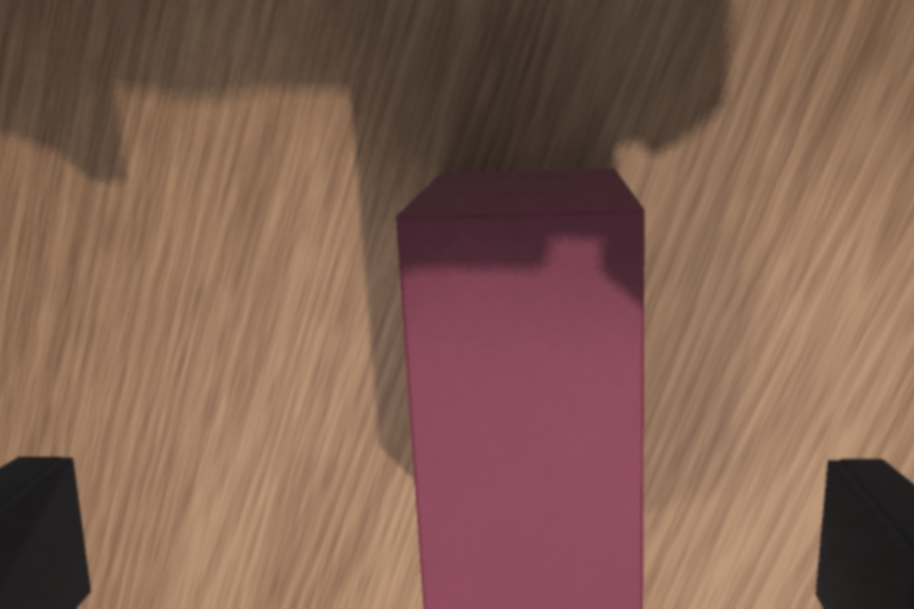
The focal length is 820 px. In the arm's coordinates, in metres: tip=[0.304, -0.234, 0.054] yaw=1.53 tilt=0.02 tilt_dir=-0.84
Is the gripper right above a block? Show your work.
Block: at (526, 388)
Where the gripper would land: (474, 416)
Gap right in the image ≈ 0.009 m
Gap up in the image ≈ 0.004 m
Image right, in the arm's axes = (cos(yaw), sin(yaw)) = (cos(1.53), sin(1.53)) = (0.041, 0.999)
Image up, in the arm's axes = (-sin(yaw), cos(yaw)) = (-0.999, 0.041)
Move = gap right · image right + gap up · image up = 0.009 · (0.041, 0.999) + 0.004 · (-0.999, 0.041) = (-0.004, 0.009) m
Target = tip + move = (0.304, -0.234) + (-0.004, 0.009) = (0.300, -0.225) m
Length of the move = √((-0.004)² + 0.009²) = 0.010 m
Lined up (within 0.02 m)? 0.010 < 0.02, so yes
